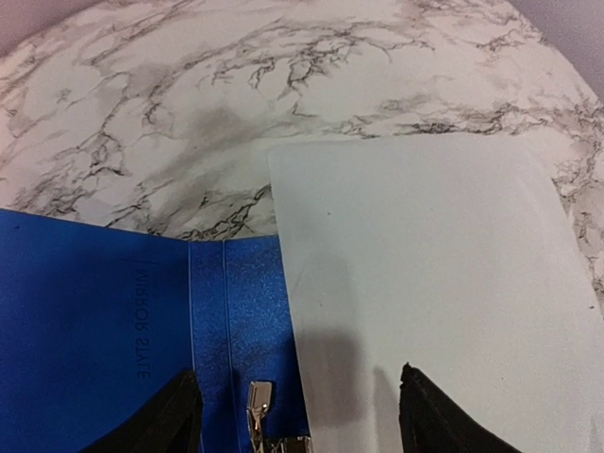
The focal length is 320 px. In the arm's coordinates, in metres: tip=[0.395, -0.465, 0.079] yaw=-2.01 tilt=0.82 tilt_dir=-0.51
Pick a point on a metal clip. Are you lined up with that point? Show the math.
Metal clip: at (260, 391)
Spot straight below the gripper: (290, 373)
Error right in the picture ≈ -0.014 m
Error up in the picture ≈ -0.008 m
Picture right, in the arm's axes = (cos(yaw), sin(yaw)) = (cos(-2.01), sin(-2.01)) = (-0.425, -0.905)
Picture up, in the arm's axes = (-sin(yaw), cos(yaw)) = (0.905, -0.425)
Move = error right * picture right + error up * picture up = -0.014 * (-0.425, -0.905) + (-0.008) * (0.905, -0.425) = (-0.001, 0.016) m
Goal = tip + move = (0.395, -0.465) + (-0.001, 0.016) = (0.394, -0.449) m
Distance to move = sqrt((-0.001)^2 + 0.016^2) = 0.016 m
Lined up (within 0.02 m)? 0.016 < 0.02, so yes
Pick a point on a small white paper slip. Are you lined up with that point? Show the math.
Small white paper slip: at (430, 254)
Spot straight below the gripper: (290, 373)
Error right in the picture ≈ 0.080 m
Error up in the picture ≈ 0.063 m
Picture right, in the arm's axes = (cos(yaw), sin(yaw)) = (cos(-2.01), sin(-2.01)) = (-0.425, -0.905)
Picture up, in the arm's axes = (-sin(yaw), cos(yaw)) = (0.905, -0.425)
Move = error right * picture right + error up * picture up = 0.080 * (-0.425, -0.905) + 0.063 * (0.905, -0.425) = (0.023, -0.099) m
Goal = tip + move = (0.395, -0.465) + (0.023, -0.099) = (0.418, -0.564) m
Distance to move = sqrt(0.023^2 + (-0.099)^2) = 0.102 m
Lined up (within 0.02 m)? 0.102 >= 0.02, so no
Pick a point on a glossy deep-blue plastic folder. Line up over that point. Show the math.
Glossy deep-blue plastic folder: at (109, 310)
Spot straight below the gripper: (290, 373)
Error right in the picture ≈ -0.086 m
Error up in the picture ≈ 0.023 m
Picture right, in the arm's axes = (cos(yaw), sin(yaw)) = (cos(-2.01), sin(-2.01)) = (-0.425, -0.905)
Picture up, in the arm's axes = (-sin(yaw), cos(yaw)) = (0.905, -0.425)
Move = error right * picture right + error up * picture up = -0.086 * (-0.425, -0.905) + 0.023 * (0.905, -0.425) = (0.057, 0.068) m
Goal = tip + move = (0.395, -0.465) + (0.057, 0.068) = (0.452, -0.397) m
Distance to move = sqrt(0.057^2 + 0.068^2) = 0.089 m
Lined up already (within 0.02 m)? 0.089 >= 0.02, so no
